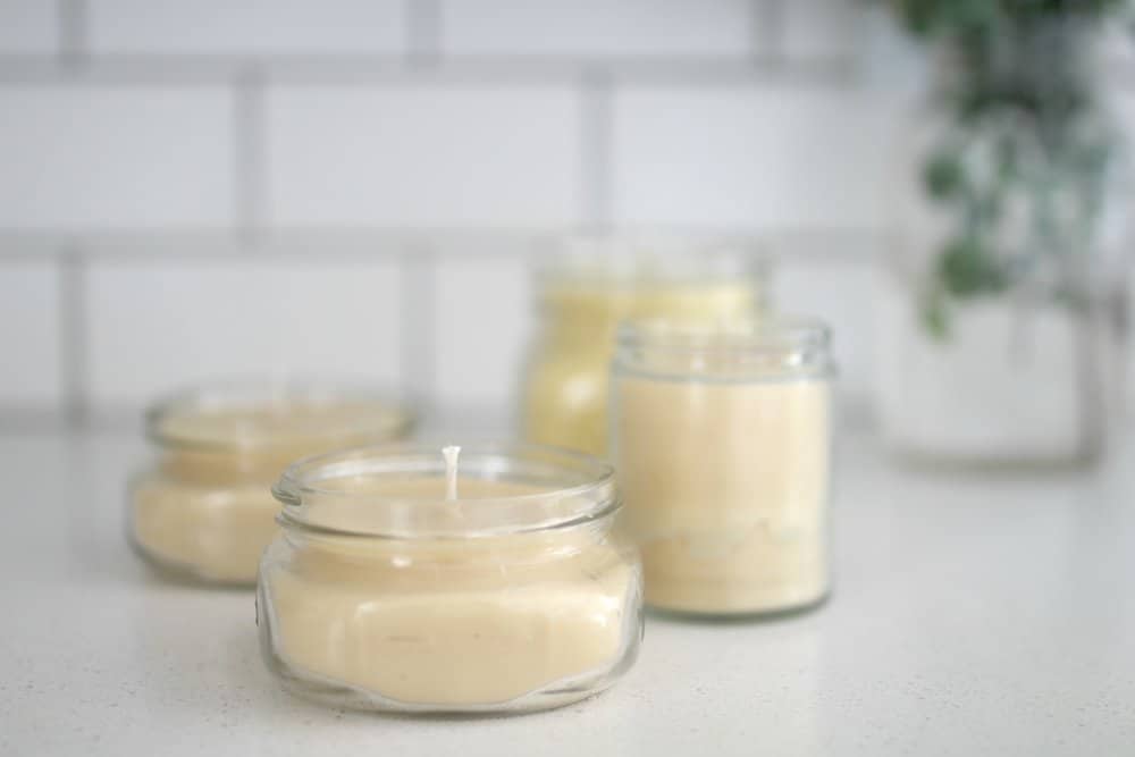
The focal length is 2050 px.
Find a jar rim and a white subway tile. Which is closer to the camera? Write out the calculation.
Jar rim: at (439, 514), depth ~ 56.6 cm
White subway tile: at (240, 322), depth ~ 92.2 cm
Depths: 56.6 < 92.2
Closer to the camera: jar rim
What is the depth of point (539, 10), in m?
0.900
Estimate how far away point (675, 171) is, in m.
0.914
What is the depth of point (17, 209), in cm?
91.2
